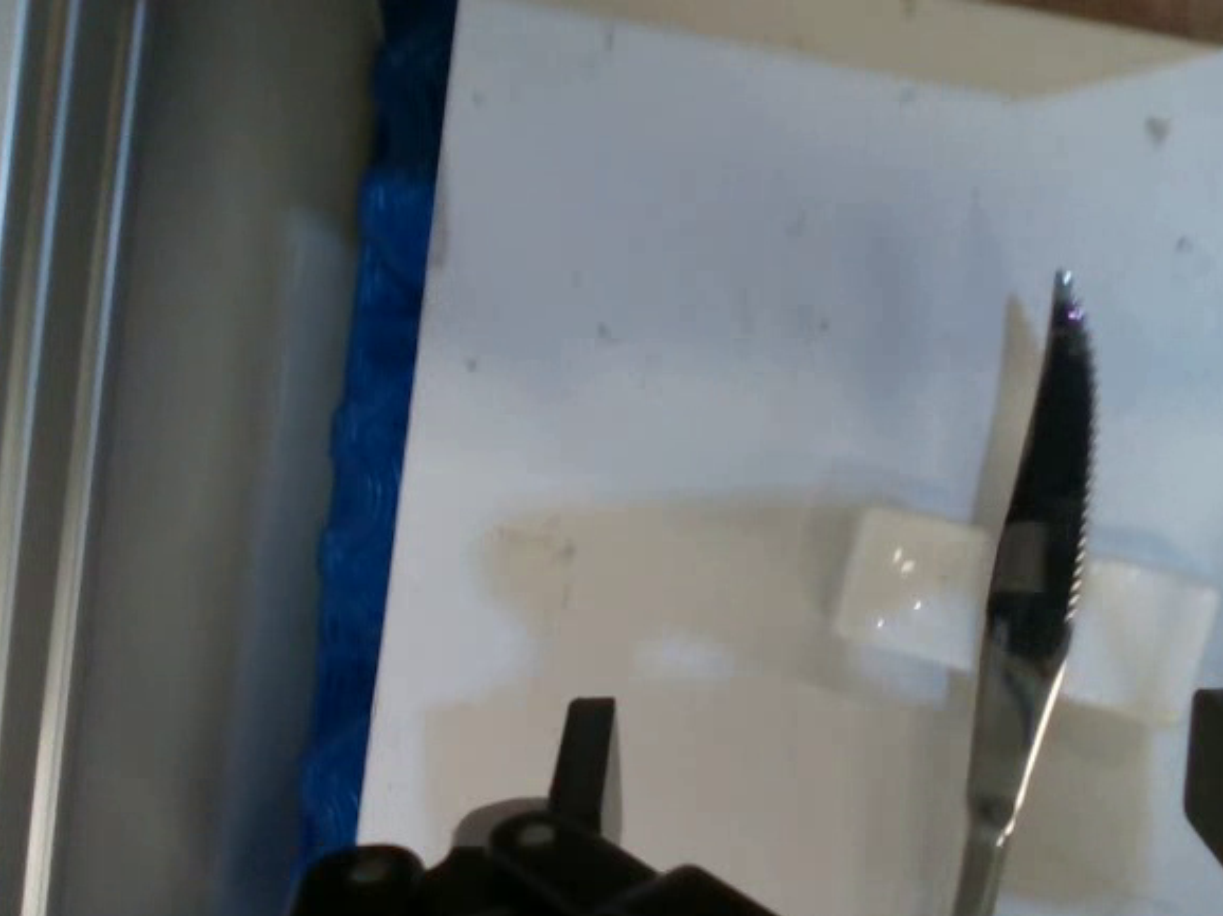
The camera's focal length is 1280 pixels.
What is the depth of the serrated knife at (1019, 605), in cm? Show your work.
True size ≈ 1.8 cm
Endpoints: (986, 601), (1074, 613)
Apparent size = sqrt((1074 - 986)^2 + (613 - 601)^2) = 89 px
Distance = focal length * true size / apparent size = 1280 * 1.8 / 89 = 25.9 cm
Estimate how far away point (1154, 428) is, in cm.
27.6
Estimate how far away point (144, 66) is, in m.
0.385
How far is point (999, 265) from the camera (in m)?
0.283
